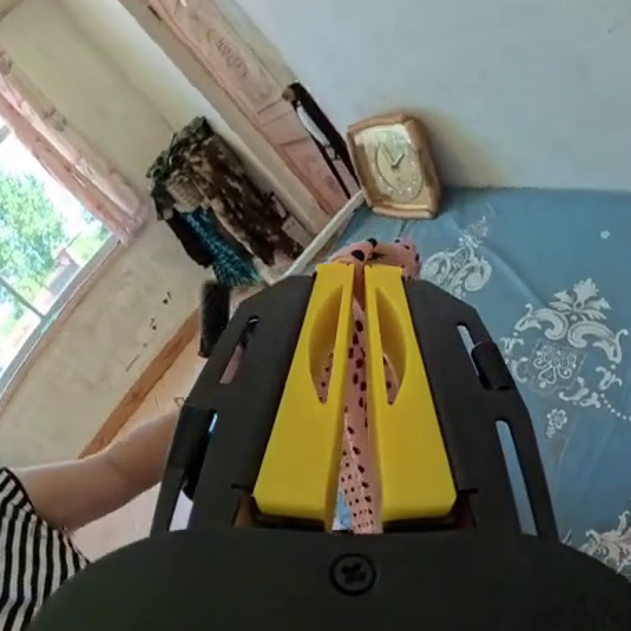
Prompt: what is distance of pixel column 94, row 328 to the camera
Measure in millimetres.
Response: About 2848 millimetres.

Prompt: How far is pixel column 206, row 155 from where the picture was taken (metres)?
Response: Somewhere near 2.122 metres.

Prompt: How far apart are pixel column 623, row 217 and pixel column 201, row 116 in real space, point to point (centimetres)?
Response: Somewhere around 228.0 centimetres.

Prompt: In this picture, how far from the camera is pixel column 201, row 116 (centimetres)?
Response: Depth: 214.7 centimetres.

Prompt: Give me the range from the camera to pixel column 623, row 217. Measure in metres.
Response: Maybe 0.620 metres.

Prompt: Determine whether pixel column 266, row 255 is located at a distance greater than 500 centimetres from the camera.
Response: No.

